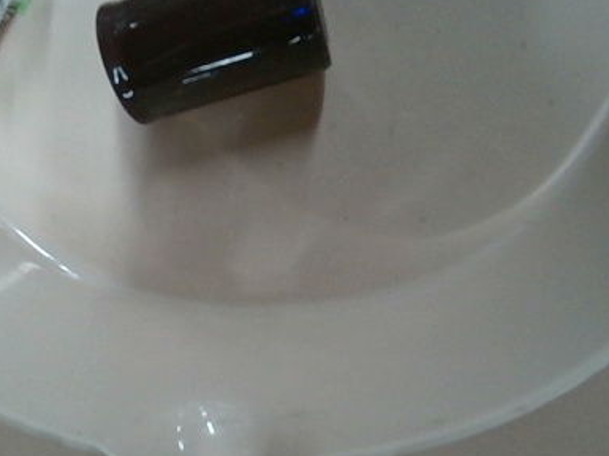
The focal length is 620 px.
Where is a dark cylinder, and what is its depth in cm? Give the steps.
Pixel: (233, 29)
Opposite edges: (104, 65), (318, 1)
Size in pixels = sqrt((318 - 104)^2 + (65 - 1)^2) = 223 px
Real size ≈ 5.3 cm
Distance from the camera = focal length * real size / size in pixels = 620 * 5.3 / 223 = 14.7 cm
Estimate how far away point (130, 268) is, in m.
0.17
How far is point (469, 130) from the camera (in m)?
0.16
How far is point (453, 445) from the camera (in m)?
0.36
